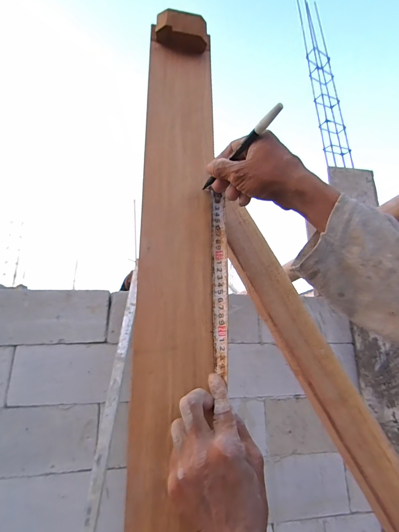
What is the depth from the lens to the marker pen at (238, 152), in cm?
35.4
